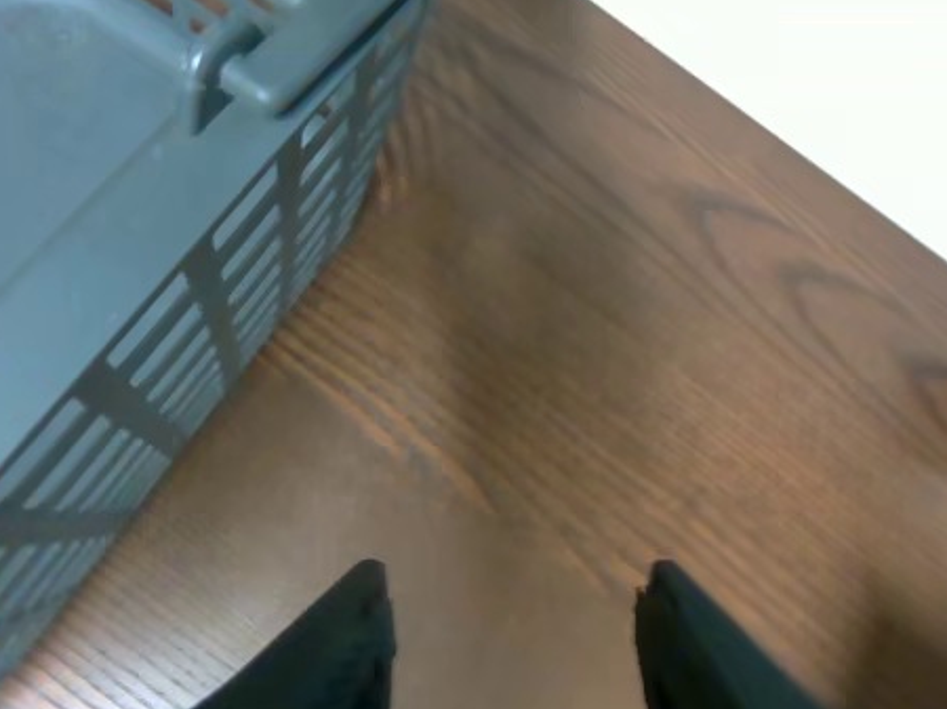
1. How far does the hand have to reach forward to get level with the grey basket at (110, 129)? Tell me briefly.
0.297 m or so.
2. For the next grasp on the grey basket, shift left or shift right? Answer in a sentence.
I'd say left.
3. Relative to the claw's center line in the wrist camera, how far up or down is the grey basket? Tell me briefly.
Estimate: 0.022 m up.
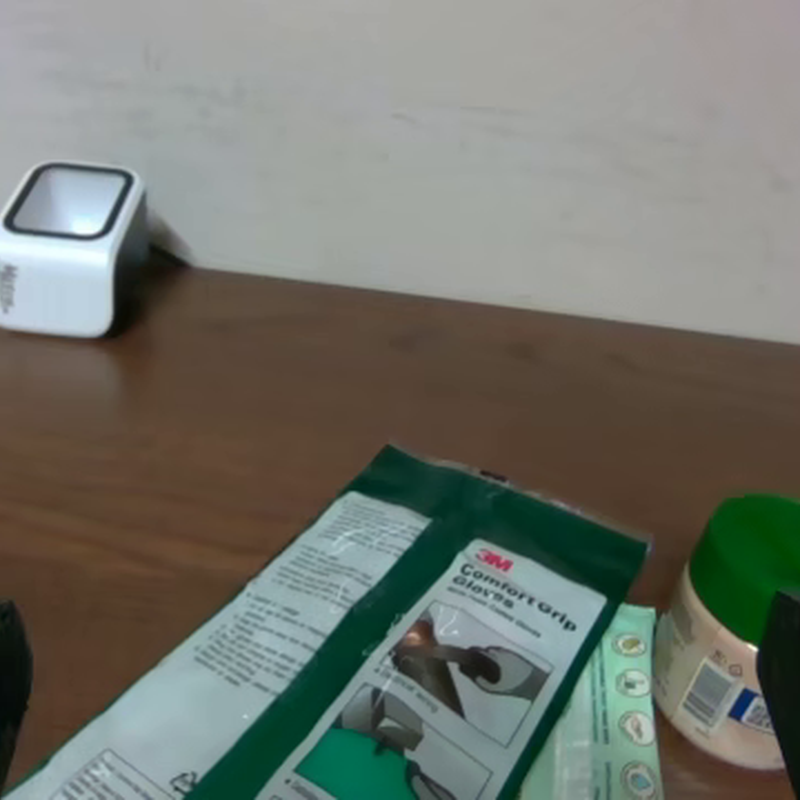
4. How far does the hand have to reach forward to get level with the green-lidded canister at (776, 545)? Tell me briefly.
0.138 m or so.
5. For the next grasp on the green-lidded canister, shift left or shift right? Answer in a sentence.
I'd say right.
